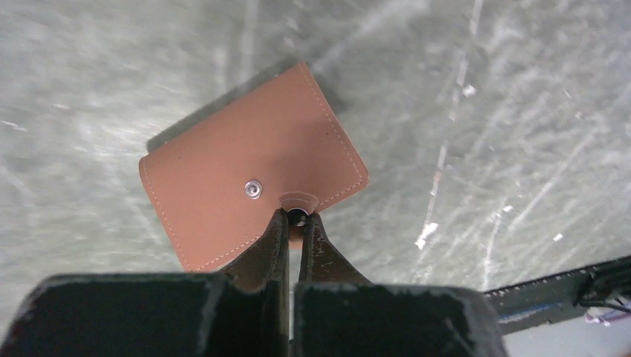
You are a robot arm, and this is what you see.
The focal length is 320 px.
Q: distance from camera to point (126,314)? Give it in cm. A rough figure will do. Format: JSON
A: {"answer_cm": 3}
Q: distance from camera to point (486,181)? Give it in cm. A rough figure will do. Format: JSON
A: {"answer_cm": 27}
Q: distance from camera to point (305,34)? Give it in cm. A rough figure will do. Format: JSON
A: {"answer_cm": 17}
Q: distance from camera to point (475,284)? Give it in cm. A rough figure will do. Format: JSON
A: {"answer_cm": 36}
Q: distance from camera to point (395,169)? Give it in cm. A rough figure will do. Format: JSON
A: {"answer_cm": 24}
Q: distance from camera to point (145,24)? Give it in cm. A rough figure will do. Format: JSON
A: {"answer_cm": 15}
